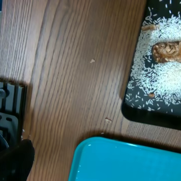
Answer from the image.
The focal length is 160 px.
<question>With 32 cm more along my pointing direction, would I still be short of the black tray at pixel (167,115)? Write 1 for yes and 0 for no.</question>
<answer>0</answer>
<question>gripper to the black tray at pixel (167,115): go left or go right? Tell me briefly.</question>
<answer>Confirmed: right.</answer>
